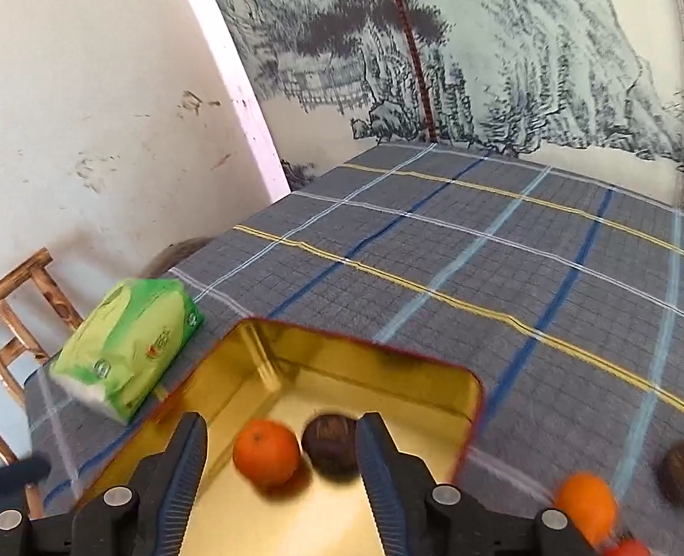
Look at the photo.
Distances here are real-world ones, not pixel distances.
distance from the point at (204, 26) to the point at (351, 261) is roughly 89.7 cm
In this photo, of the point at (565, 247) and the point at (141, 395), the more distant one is the point at (565, 247).
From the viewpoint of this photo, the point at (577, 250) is 33.5 cm away.
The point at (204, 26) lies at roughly 84.4 cm from the camera.
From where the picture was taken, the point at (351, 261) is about 39.2 cm away.
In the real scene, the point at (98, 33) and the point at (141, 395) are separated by 90.9 cm, point to point.
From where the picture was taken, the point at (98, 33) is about 65.9 cm away.
